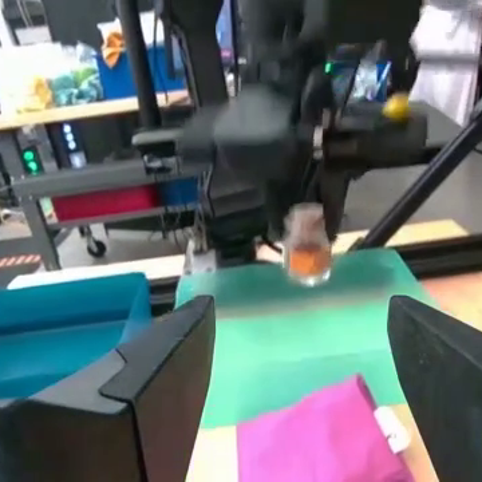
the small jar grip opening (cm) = 3.6
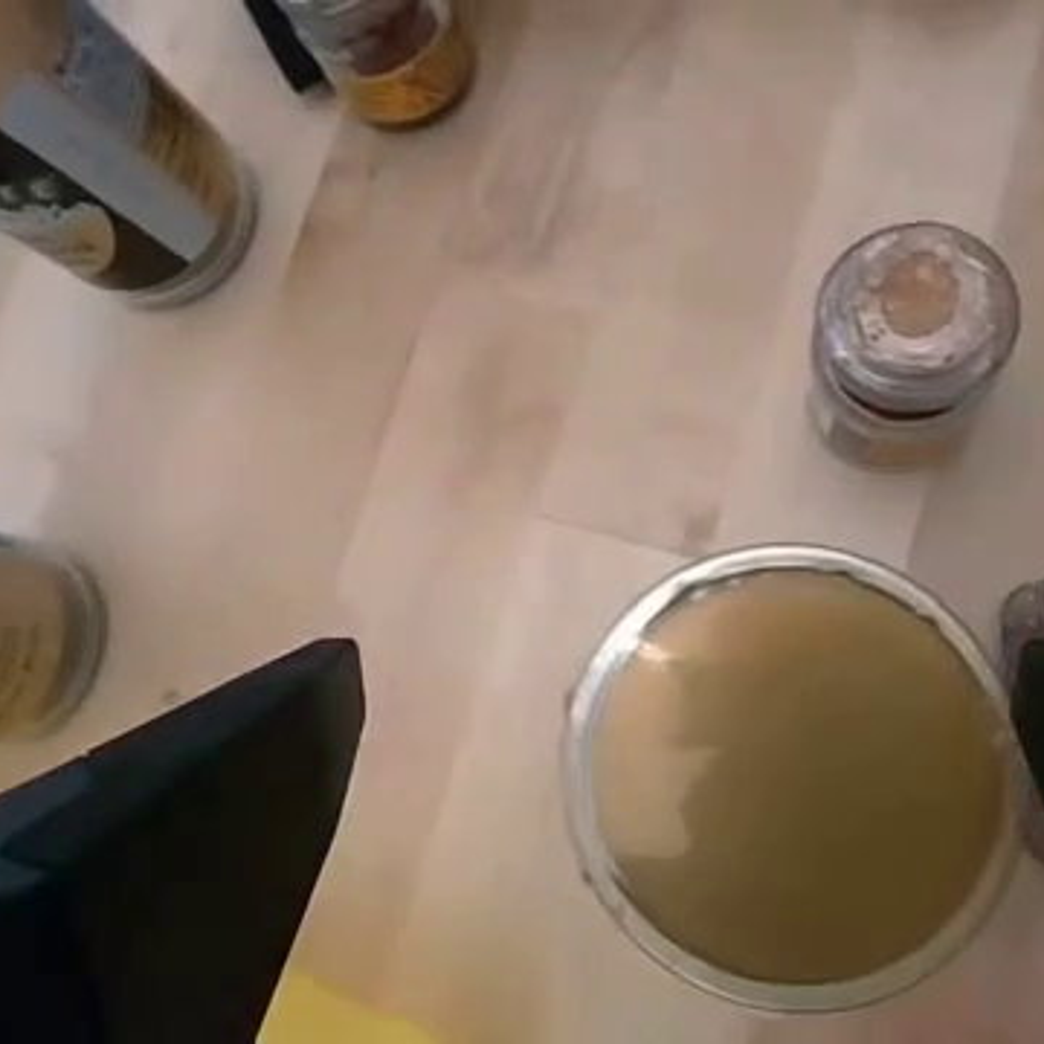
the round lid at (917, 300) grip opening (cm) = 3.7
